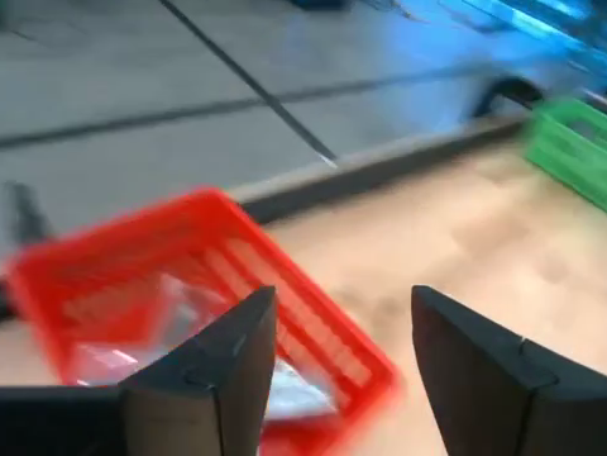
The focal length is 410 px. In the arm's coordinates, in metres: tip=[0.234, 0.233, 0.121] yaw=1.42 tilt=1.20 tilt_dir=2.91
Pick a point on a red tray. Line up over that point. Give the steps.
Red tray: pixel (95, 260)
Going straight down, the gripper lands: below the picture
Error right in the picture ≈ -0.105 m
Error up in the picture ≈ 0.075 m
Picture right, in the arm's axes = (cos(yaw), sin(yaw)) = (cos(1.42), sin(1.42)) = (0.150, 0.989)
Picture up, in the arm's axes = (-sin(yaw), cos(yaw)) = (-0.989, 0.150)
Move = error right × picture right + error up × picture up = -0.105 × (0.150, 0.989) + 0.075 × (-0.989, 0.150) = (-0.090, -0.093) m
Target = tip + move = (0.234, 0.233) + (-0.090, -0.093) = (0.144, 0.140) m
Distance to move = √((-0.090)² + (-0.093)²) = 0.129 m
Lined up to begin with (within 0.02 m)? 0.129 ≥ 0.02, so no
